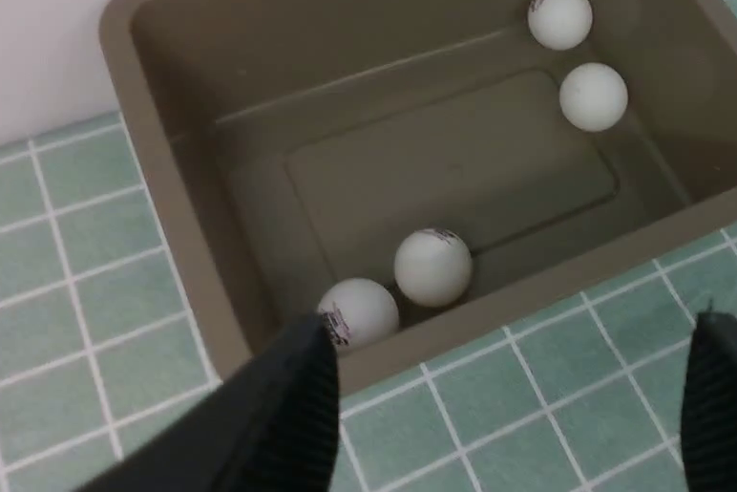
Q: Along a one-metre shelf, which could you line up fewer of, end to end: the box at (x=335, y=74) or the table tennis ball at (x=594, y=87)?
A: the box
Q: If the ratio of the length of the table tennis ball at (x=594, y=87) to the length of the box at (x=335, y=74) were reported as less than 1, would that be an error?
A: no
